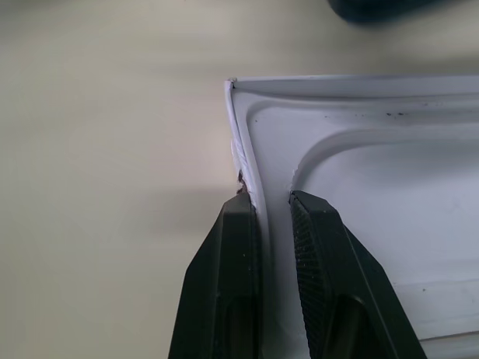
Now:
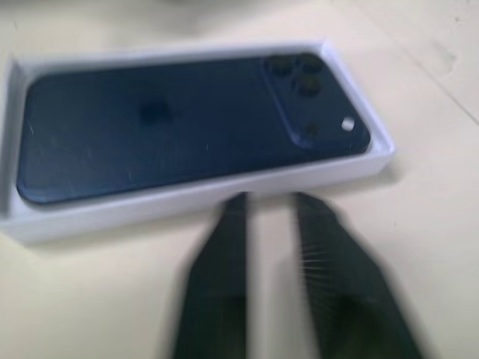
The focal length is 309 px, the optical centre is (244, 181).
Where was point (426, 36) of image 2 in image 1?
out of view
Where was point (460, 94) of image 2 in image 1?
out of view
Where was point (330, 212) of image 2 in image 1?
on the gripper
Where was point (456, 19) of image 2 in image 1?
out of view
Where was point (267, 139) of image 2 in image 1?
out of view
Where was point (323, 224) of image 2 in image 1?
on the gripper
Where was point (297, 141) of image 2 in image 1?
out of view
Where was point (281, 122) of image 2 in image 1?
out of view
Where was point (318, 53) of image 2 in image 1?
out of view
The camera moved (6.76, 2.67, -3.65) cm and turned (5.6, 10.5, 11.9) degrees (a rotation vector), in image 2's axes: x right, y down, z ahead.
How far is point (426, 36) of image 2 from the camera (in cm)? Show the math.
Same point in image 1: out of view, so can't triangulate
Depth by eye ≈ 25.7 cm
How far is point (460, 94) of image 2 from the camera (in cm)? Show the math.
Same point in image 1: out of view, so can't triangulate
Depth by eye ≈ 21.7 cm
